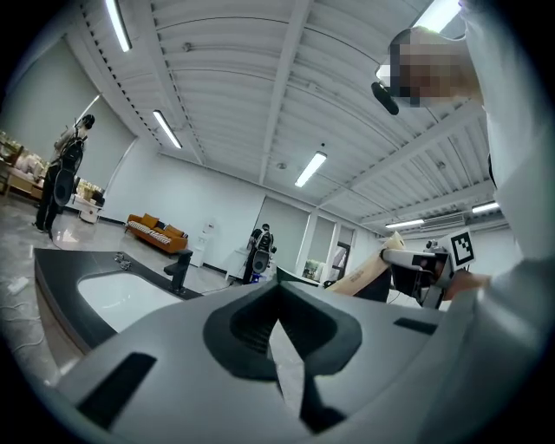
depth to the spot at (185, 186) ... 3.41 m
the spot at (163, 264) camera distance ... 2.11 m
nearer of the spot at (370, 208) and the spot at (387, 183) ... the spot at (387, 183)
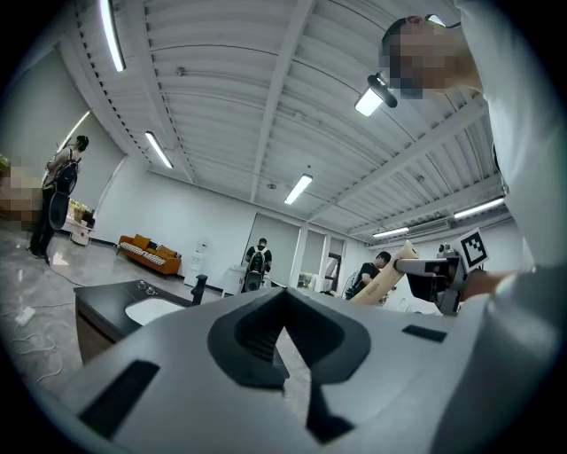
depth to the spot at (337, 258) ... 4.70 m
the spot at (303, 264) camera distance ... 4.20 m
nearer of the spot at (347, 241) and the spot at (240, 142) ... the spot at (240, 142)
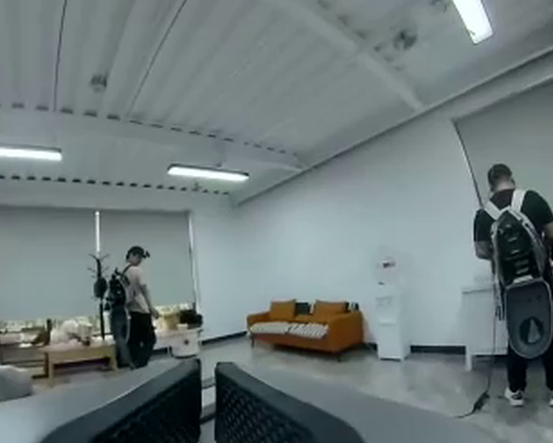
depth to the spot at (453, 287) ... 2.86 m
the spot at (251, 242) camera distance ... 5.22 m
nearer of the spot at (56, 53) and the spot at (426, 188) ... the spot at (56, 53)
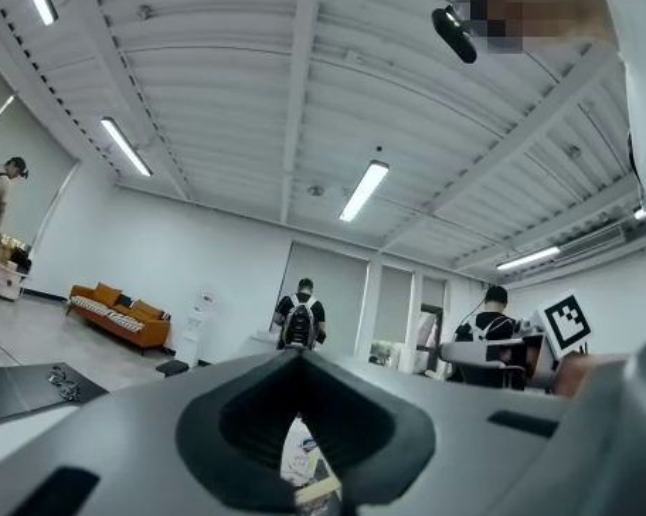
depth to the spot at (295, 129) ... 1.79 m
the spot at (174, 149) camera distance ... 2.39 m
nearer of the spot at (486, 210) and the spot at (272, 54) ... the spot at (272, 54)
